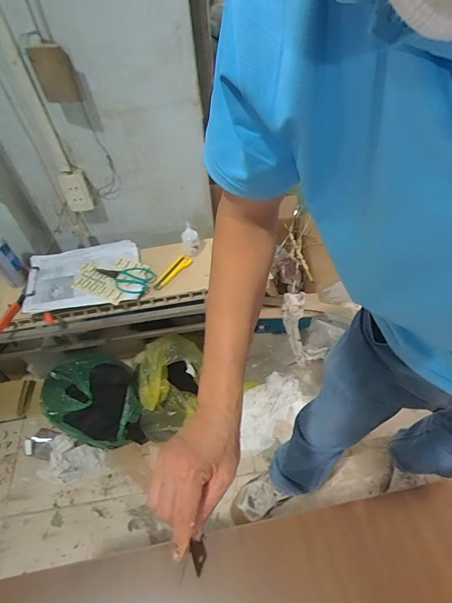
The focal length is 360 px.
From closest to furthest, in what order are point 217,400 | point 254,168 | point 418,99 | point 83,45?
point 418,99, point 254,168, point 217,400, point 83,45

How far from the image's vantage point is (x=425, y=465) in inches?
35.08

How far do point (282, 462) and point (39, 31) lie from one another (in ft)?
3.948

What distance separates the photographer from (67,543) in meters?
1.074

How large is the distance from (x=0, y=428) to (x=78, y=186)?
0.900 meters

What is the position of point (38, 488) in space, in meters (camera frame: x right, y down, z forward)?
(-0.610, 0.609, 1.161)

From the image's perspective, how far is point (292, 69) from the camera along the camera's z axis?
234mm

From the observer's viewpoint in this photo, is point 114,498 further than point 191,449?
Yes

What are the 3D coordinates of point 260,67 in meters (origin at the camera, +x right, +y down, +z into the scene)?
(0.023, -0.157, 0.240)

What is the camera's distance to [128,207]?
1107 mm

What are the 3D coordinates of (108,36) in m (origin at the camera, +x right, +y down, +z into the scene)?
(-0.272, -0.612, 0.824)

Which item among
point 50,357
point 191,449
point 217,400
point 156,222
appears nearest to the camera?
point 191,449

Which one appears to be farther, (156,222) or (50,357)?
(50,357)

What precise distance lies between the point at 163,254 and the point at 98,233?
275 mm

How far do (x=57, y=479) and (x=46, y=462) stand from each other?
0.243ft

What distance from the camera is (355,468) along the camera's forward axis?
1139mm

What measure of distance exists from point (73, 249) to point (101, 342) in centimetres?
38.3

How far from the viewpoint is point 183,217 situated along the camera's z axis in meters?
1.146

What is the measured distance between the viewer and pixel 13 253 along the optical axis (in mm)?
961

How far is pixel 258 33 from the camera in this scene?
0.755 ft

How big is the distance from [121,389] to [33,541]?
0.502 metres

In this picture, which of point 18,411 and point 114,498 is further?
point 18,411

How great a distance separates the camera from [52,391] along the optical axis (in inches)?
47.04
